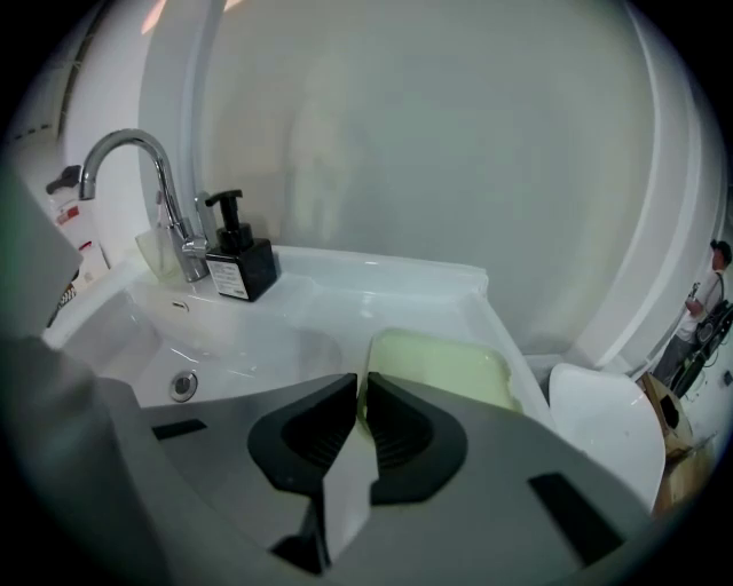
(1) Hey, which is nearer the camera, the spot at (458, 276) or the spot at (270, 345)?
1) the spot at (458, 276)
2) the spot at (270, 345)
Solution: 2)
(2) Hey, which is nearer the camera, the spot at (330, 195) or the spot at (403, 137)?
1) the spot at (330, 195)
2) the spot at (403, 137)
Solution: 2)
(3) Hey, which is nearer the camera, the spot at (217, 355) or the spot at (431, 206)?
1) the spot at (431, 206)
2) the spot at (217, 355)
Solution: 2)
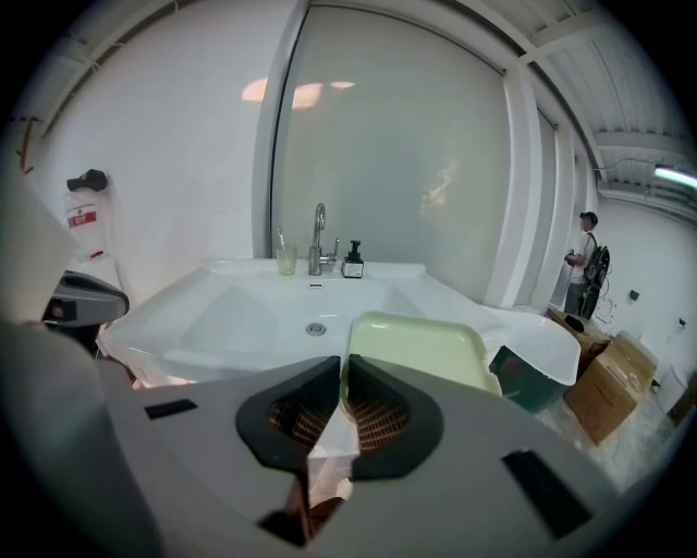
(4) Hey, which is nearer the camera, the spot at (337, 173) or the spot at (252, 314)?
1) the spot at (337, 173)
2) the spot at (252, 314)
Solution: 2)
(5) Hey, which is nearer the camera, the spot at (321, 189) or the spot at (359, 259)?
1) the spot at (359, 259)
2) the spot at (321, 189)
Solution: 1)
